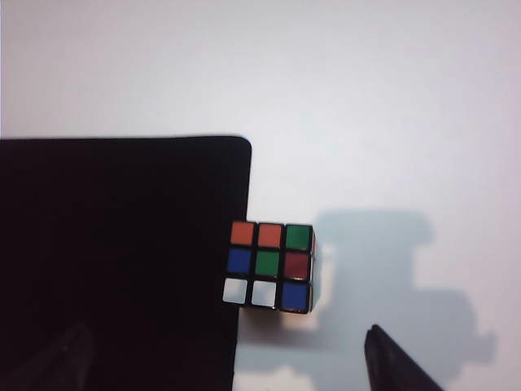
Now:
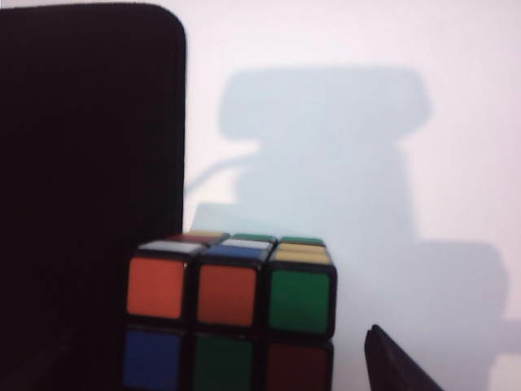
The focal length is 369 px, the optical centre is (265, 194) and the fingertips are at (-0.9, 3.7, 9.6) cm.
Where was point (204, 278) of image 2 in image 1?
[261, 229]
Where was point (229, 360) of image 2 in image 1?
[270, 260]
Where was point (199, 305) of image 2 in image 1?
[258, 239]
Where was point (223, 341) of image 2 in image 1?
[268, 252]
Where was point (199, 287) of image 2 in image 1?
[259, 232]
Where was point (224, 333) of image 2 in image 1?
[268, 249]
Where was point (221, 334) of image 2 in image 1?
[267, 250]
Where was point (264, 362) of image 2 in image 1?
[284, 261]
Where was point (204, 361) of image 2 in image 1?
[260, 261]
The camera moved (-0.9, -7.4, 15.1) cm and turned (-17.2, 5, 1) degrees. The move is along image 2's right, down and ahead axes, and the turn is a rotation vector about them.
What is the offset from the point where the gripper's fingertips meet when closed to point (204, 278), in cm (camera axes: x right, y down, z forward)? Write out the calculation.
Match in image 1: (261, 229)
Lens distortion: small
Corrected for the turn = (261, 229) rotated by (17.2, -5, -1) degrees = (228, 117)
Shift in y = 117 − 278 = -161 px
Pixels from centre = 117 − 194 = -77 px
Depth = (focal length × move down − pixels from centre × move ahead) ÷ shift = (369 × (-7.4) − (-77) × 15.1) ÷ (-161) = (-2730.6 − (-1162.7)) ÷ (-161) = -1567.9 ÷ (-161) = 9.7 cm
Right of the camera = (x − centre x) × depth ÷ focal length = (204 − 265) × 9.7 ÷ 369 = -1.6 cm
Down from the camera = (y − centre y) × depth ÷ focal length = (278 − 194) × 9.7 ÷ 369 = 2.2 cm
From the fingertips = (right, down, depth) − fingertips = (-1.6, 2.2, 9.7) − (-0.9, 3.7, 9.6) = (-0.7, -1.5, 0.1) cm
If I closed now, would that point be between the fingertips? maybe
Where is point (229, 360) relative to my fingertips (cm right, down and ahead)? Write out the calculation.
Match in image 1: (270, 260)
Lens distortion: small
Corrected for the turn = (270, 260) rotated by (17.2, -5, -1) degrees = (238, 148)
Shift in y = 148 − 360 = -212 px
Pixels from centre = 148 − 194 = -46 px
Depth = (focal length × move down − pixels from centre × move ahead) ÷ shift = (369 × (-7.4) − (-46) × 15.1) ÷ (-212) = (-2730.6 − (-694.6)) ÷ (-212) = -2036 ÷ (-212) = 9.6 cm
Right of the camera = (x − centre x) × depth ÷ focal length = (229 − 265) × 9.6 ÷ 369 = -0.9 cm
Down from the camera = (y − centre y) × depth ÷ focal length = (360 − 194) × 9.6 ÷ 369 = 4.3 cm
From the fingertips = (right, down, depth) − fingertips = (-0.9, 4.3, 9.6) − (-0.9, 3.7, 9.6) = (0.0, 0.6, 0.0) cm
If I closed now, would that point be between the fingertips? yes
